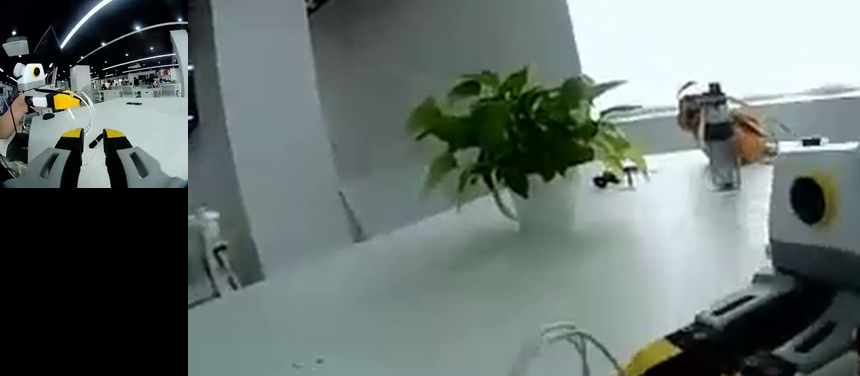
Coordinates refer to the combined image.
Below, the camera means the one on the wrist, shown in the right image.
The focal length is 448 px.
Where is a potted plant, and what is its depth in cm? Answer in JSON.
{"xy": [519, 130], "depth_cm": 82.3}
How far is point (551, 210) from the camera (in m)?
0.86
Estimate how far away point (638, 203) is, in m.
0.97
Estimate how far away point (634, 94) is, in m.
2.22
